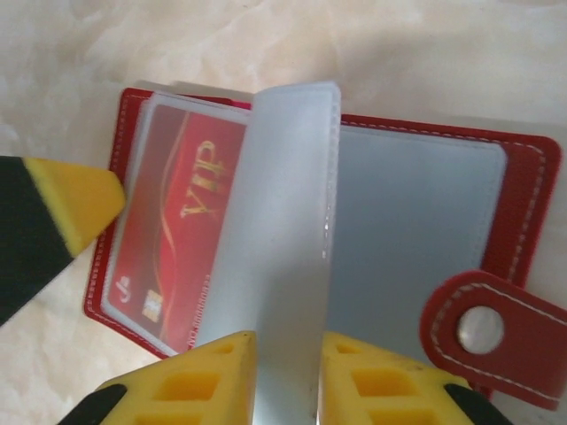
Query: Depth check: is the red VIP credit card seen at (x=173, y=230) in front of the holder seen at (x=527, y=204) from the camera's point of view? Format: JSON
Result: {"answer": false}
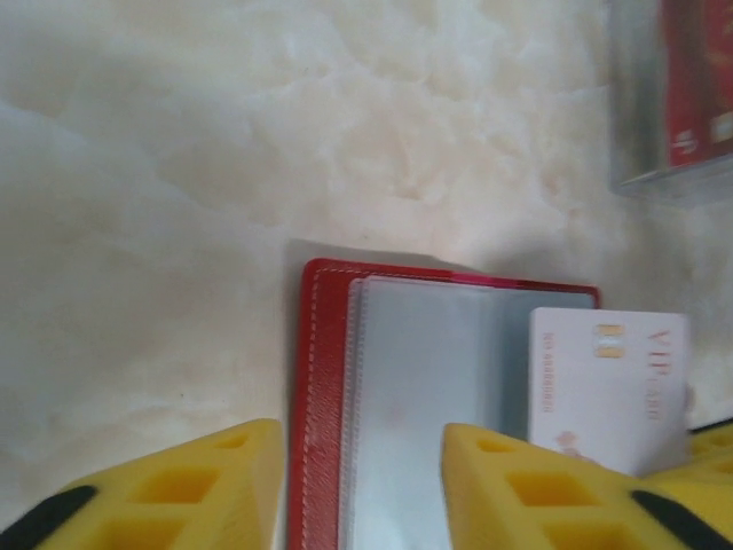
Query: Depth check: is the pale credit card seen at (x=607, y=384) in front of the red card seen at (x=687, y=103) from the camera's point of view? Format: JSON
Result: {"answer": true}
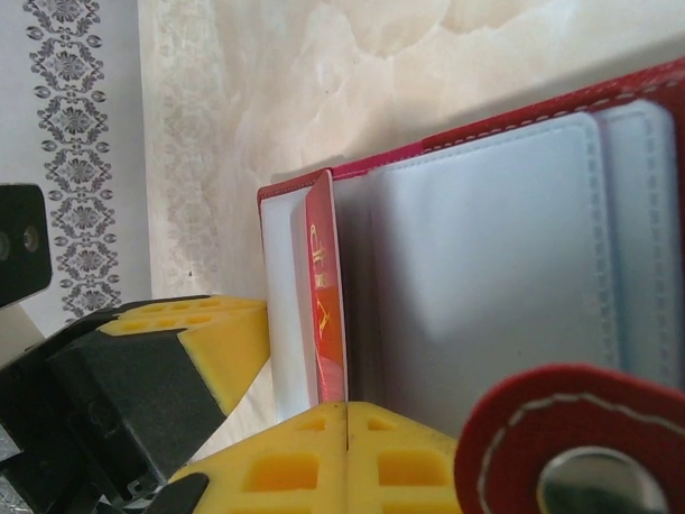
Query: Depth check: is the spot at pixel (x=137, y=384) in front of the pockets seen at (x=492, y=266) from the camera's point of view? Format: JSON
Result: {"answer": false}
